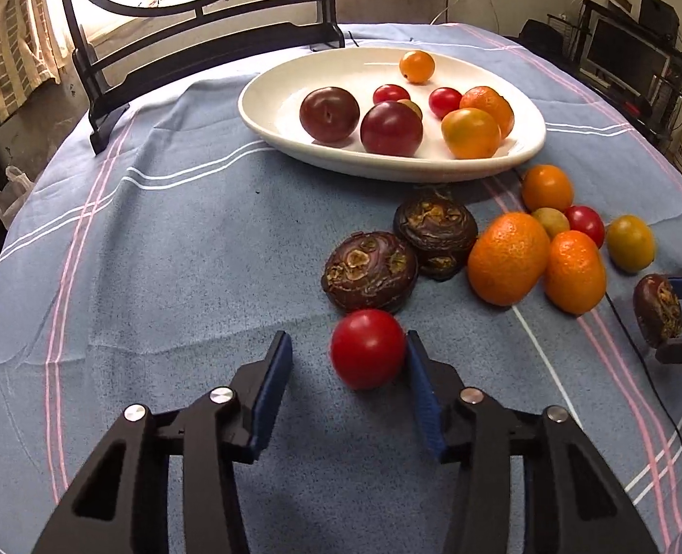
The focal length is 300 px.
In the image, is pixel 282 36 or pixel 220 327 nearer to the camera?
pixel 220 327

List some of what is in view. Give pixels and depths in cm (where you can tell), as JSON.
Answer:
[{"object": "red tomato", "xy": [366, 354], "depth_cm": 10.0}, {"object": "white plate", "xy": [277, 107], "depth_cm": 22.6}, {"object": "black-framed round screen", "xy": [194, 4]}]

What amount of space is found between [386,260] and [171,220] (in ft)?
0.466

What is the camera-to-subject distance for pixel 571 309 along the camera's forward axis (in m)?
0.117

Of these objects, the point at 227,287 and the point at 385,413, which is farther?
the point at 227,287

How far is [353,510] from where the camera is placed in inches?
3.43

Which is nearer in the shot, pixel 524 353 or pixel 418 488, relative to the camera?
pixel 418 488

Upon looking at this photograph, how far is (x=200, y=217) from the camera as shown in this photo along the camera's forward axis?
172 millimetres

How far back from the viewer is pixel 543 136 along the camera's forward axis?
0.158 metres

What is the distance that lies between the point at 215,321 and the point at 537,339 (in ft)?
0.515

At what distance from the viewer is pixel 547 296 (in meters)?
0.133

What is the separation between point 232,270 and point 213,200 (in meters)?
0.063

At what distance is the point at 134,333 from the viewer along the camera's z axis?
0.415 feet

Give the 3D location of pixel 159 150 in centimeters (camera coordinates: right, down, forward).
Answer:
(-16.7, -11.4, 21.8)

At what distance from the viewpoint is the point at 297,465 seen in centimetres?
9.8

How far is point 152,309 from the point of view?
0.446 ft

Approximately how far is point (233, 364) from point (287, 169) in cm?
13.1

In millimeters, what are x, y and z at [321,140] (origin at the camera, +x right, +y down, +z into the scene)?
(-13, -92, 187)
